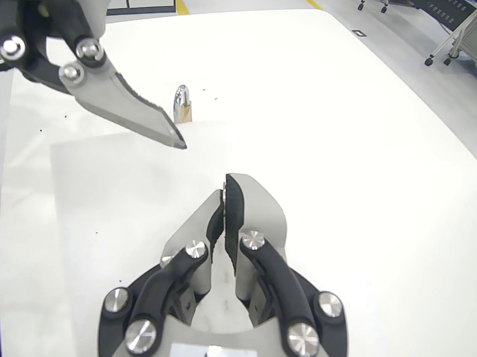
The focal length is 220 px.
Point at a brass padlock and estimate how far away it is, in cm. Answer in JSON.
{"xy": [183, 105], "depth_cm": 22.7}
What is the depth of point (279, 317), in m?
0.063
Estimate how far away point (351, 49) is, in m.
0.393
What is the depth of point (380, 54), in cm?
188.2
